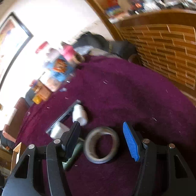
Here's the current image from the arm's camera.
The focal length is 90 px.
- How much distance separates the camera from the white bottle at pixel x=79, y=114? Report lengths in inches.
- about 7.1 inches
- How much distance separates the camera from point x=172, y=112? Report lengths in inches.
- about 3.7 inches
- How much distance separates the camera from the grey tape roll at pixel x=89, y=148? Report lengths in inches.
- about 5.0 inches
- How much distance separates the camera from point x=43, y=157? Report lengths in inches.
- about 2.4 inches
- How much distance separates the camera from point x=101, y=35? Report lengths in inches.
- about 52.0 inches
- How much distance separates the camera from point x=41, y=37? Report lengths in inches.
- about 45.5 inches
